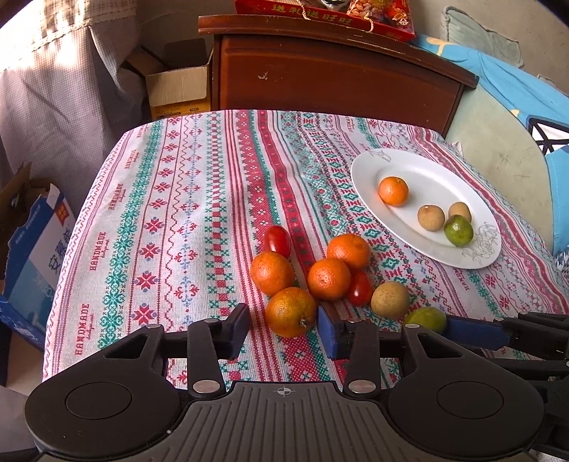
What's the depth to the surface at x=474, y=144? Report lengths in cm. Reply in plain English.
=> 38.6 centimeters or so.
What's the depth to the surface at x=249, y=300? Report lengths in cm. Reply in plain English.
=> 17.9 centimeters or so.
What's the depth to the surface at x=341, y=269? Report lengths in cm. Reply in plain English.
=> 17.4 centimeters or so.
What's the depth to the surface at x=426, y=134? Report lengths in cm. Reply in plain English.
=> 42.1 centimeters or so.
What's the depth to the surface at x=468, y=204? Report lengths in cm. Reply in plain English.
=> 28.7 centimeters or so.
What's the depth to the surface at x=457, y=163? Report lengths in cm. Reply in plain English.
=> 37.7 centimeters or so.
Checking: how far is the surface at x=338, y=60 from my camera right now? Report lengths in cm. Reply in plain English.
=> 32.2 centimeters from the camera.
